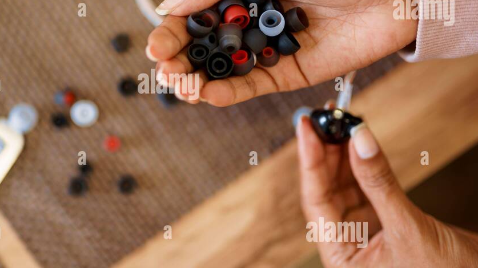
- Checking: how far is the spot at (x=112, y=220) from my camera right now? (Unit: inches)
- The spot at (x=112, y=220) is at a depth of 12.3 inches.
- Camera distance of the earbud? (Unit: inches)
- Seen from the camera, the earbud lies at a depth of 11.3 inches.
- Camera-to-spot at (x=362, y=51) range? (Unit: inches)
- The picture puts the spot at (x=362, y=51) at a depth of 11.6 inches.
